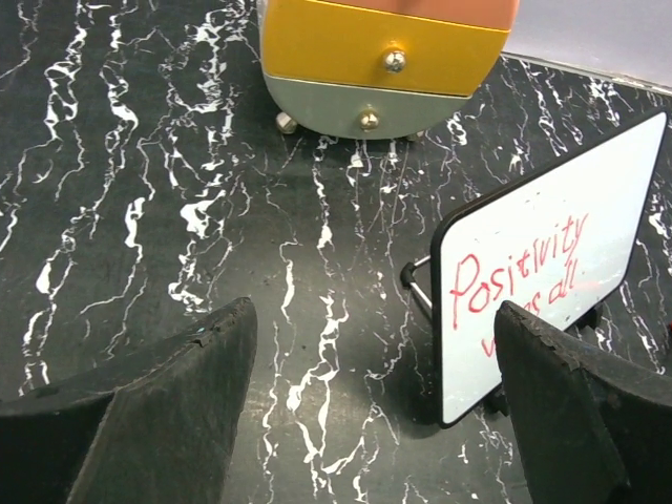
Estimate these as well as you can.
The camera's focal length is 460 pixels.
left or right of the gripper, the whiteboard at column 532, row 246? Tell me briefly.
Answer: The answer is right.
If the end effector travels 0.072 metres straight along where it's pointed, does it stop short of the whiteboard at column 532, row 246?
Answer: yes
